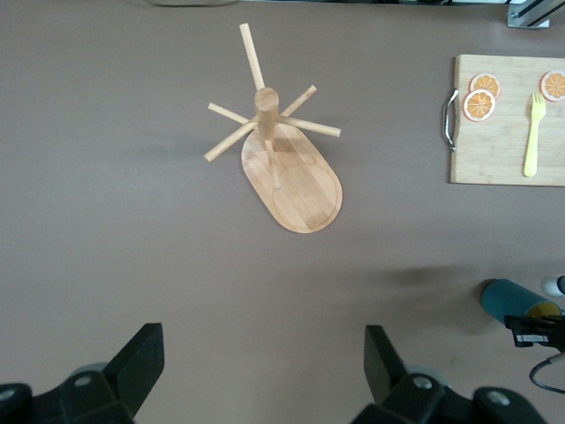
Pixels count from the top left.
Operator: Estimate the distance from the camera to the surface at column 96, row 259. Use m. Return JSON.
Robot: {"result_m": 0.623}
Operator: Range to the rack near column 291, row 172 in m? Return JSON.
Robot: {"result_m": 0.626}
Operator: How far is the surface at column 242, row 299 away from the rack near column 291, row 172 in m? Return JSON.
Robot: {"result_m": 0.254}
